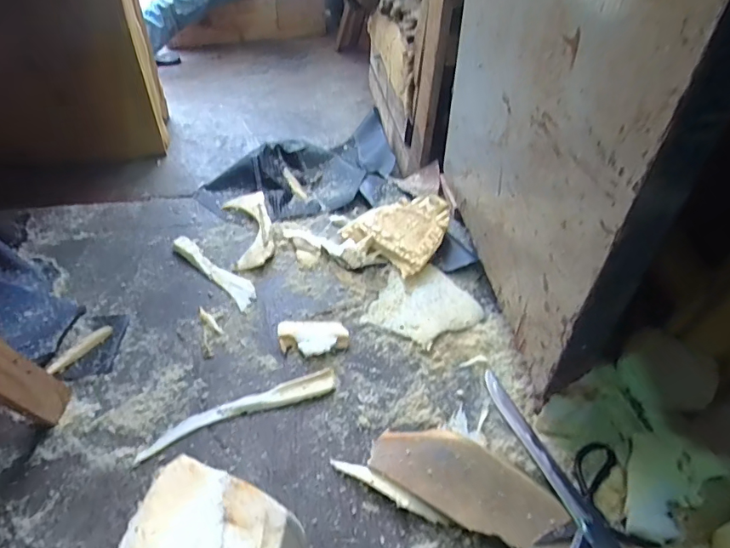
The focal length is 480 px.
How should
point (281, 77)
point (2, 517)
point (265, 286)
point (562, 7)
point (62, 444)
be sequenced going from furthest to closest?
point (281, 77) > point (265, 286) > point (62, 444) > point (2, 517) > point (562, 7)

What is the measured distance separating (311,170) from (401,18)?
539 mm

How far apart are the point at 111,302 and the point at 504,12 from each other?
30.87 inches

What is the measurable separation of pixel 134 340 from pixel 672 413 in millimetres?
835

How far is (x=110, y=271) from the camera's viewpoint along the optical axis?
882 mm

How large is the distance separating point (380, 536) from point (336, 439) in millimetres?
138

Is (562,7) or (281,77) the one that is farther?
(281,77)

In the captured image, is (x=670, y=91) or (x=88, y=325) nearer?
(x=670, y=91)

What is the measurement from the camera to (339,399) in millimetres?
717

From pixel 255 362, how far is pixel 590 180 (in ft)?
1.771

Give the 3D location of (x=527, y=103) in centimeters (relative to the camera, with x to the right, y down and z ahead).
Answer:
(21.5, -22.6, 63.3)

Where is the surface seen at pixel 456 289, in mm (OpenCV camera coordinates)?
(165, 28, 859)

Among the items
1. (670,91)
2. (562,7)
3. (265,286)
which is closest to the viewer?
(670,91)

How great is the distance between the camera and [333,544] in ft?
1.912

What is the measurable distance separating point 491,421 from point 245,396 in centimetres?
36.8

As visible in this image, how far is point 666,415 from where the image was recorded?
2.286 ft

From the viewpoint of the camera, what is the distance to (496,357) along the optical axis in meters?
0.778

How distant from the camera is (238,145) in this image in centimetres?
145.5

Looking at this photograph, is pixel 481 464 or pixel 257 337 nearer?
pixel 481 464

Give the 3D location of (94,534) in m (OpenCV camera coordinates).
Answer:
(-0.331, 0.319, 0.583)

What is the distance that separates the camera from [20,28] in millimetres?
1128

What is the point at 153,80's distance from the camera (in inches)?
51.70

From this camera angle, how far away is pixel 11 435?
2.174ft
